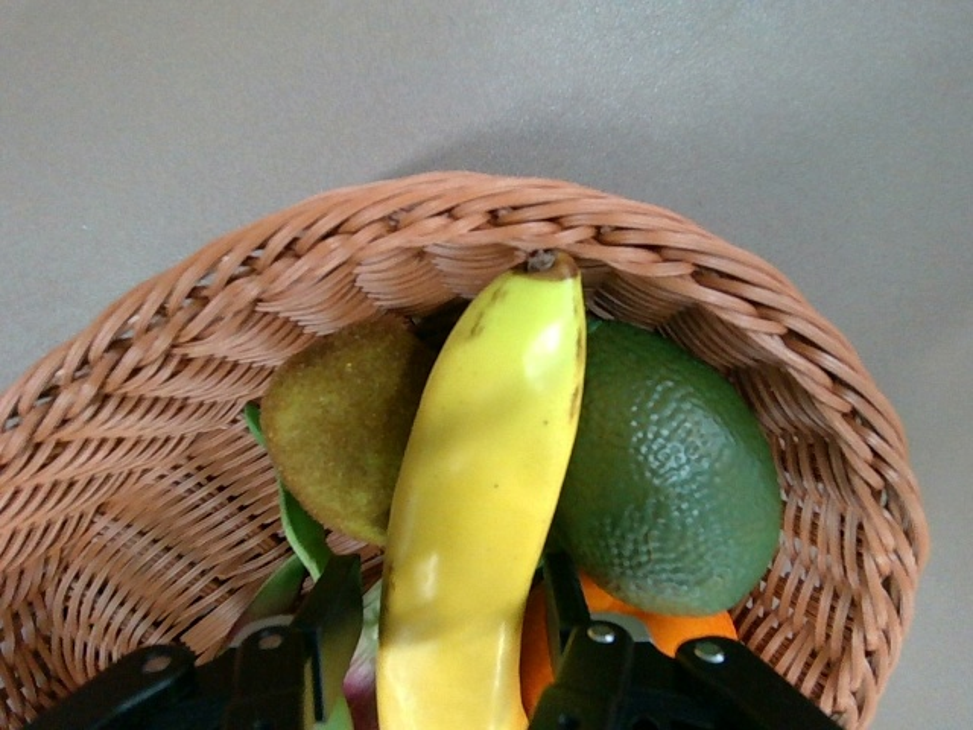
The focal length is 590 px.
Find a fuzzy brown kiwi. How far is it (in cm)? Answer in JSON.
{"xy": [342, 426], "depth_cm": 15.5}
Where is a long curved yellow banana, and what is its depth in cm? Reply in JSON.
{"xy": [487, 487], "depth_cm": 12.1}
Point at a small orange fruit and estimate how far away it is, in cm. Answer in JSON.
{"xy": [689, 625], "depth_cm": 16.9}
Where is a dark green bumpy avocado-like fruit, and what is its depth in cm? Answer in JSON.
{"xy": [669, 472], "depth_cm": 14.4}
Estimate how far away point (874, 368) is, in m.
0.211
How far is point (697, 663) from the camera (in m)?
0.103
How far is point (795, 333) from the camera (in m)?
0.136
